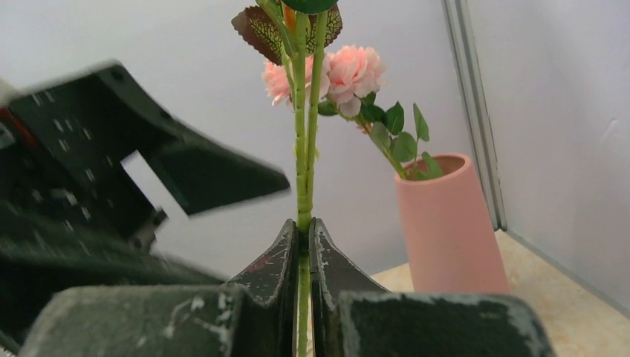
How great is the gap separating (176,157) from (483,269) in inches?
13.39

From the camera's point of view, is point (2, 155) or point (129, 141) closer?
point (2, 155)

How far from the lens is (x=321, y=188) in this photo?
655 millimetres

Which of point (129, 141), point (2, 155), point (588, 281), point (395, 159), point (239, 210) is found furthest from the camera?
point (239, 210)

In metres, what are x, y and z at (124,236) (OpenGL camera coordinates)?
(-0.105, -0.030, -0.175)

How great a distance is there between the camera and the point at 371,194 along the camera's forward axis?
0.667 metres

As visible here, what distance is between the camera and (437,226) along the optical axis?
34.8 cm

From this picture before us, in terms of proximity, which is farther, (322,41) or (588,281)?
(588,281)

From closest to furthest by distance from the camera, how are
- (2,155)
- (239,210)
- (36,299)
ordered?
1. (36,299)
2. (2,155)
3. (239,210)

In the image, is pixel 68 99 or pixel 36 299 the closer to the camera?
pixel 36 299

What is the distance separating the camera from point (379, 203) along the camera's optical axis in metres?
0.674

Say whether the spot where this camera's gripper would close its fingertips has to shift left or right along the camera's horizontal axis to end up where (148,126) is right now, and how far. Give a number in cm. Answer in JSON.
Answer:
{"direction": "left", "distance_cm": 8.7}

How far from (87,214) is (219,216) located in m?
0.514

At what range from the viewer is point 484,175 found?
66.0 centimetres

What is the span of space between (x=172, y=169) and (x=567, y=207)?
558 mm

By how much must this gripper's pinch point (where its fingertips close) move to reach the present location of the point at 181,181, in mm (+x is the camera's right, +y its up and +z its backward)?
(-74, 20, -38)

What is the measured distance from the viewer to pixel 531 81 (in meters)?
0.470

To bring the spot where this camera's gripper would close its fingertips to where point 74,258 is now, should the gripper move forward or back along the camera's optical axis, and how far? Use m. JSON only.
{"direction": "back", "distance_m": 0.047}

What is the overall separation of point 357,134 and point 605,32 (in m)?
0.372

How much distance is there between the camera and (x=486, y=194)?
0.673m

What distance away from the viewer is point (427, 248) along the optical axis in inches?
14.42

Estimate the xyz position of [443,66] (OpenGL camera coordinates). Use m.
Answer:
(0.241, 0.214, -0.601)

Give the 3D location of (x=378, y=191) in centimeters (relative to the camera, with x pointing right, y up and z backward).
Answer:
(13.1, -2.2, -66.6)

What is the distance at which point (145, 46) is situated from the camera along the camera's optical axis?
0.552 meters

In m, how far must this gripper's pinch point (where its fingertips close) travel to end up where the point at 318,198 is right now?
0.512

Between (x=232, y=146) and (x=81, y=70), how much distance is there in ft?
0.942

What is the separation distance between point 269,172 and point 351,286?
10.7 cm
